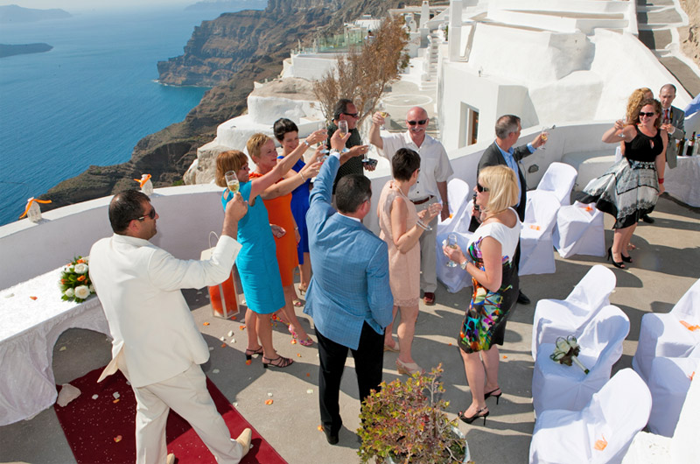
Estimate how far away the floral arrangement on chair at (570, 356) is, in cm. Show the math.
Endpoints: (550, 355), (589, 371)
Physical span ≈ 31.6 cm
Apparent span = sqrt((589 - 550)^2 + (371 - 355)^2) = 42 px
Focal length ≈ 460 px
Depth = focal length * physical span / apparent span = 460 * 31.6 / 42 = 346.1 cm
